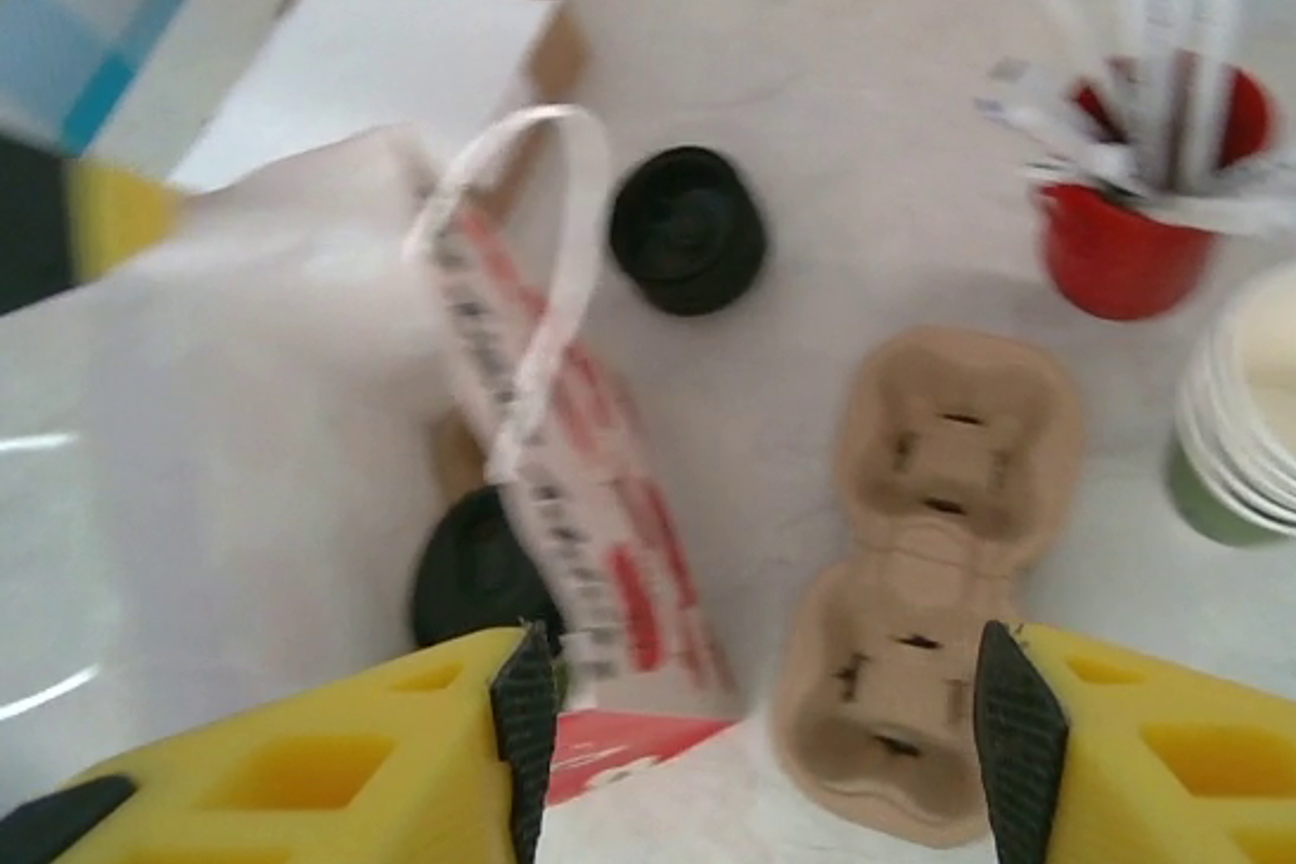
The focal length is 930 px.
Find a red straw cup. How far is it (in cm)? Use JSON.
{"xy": [1124, 266], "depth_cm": 45.1}
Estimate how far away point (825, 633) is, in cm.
39.9
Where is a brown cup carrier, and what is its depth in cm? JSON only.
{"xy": [956, 467], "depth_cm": 45.0}
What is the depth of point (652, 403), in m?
0.546
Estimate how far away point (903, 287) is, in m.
0.544
